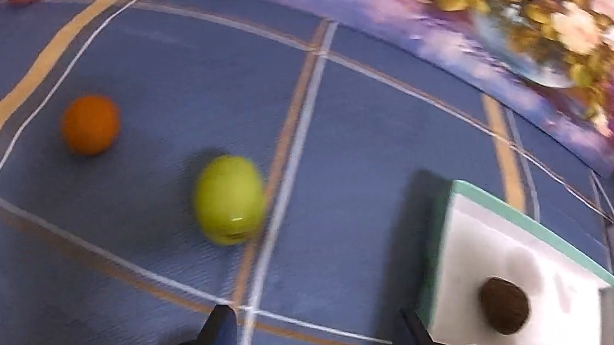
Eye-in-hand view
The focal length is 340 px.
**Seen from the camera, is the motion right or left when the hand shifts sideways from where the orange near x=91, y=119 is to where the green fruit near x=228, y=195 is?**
Right

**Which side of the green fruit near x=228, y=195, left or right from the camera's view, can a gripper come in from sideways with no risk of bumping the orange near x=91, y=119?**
Right

